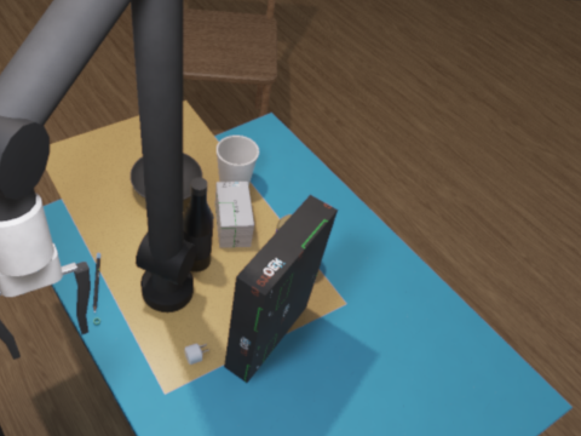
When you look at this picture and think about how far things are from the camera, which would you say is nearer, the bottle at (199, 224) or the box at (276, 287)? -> The box
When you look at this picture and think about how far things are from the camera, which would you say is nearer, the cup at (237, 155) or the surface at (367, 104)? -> The cup at (237, 155)
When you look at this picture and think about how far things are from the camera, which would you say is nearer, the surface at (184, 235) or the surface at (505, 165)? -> The surface at (184, 235)
